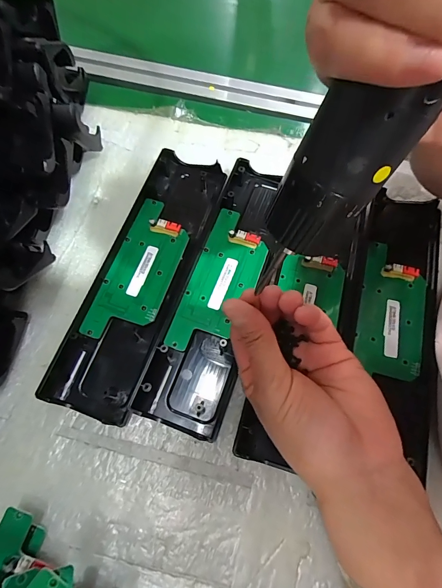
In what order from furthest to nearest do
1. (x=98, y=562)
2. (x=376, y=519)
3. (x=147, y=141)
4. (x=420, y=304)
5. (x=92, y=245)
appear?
(x=147, y=141) > (x=92, y=245) > (x=420, y=304) > (x=98, y=562) > (x=376, y=519)

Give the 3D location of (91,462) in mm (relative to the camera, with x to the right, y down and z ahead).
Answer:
(-95, 124, 242)

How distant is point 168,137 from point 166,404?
277 millimetres

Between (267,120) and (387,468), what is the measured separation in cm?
35.4

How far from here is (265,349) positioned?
0.176 m

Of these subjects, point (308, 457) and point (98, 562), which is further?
point (98, 562)

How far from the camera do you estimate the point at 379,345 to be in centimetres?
26.5

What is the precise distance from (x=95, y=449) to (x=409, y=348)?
256mm

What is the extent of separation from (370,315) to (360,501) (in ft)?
0.502

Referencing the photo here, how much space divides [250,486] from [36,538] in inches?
5.90

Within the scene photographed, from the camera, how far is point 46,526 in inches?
8.95

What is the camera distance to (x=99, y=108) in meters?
0.373

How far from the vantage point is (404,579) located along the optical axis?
0.506 feet

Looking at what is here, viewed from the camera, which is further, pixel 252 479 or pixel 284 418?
pixel 252 479

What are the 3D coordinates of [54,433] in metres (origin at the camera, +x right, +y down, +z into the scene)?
(-0.126, 0.106, 0.250)

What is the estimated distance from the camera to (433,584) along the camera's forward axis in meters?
0.154

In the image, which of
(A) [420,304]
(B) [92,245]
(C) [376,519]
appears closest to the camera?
(C) [376,519]

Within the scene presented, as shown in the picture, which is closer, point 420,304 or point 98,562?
point 98,562

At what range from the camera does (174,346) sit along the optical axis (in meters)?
0.264

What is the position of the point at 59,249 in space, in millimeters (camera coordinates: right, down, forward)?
(-151, -42, 307)

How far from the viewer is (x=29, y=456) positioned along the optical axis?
243mm

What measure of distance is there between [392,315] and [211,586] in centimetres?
23.7

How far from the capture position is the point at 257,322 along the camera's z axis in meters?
0.177
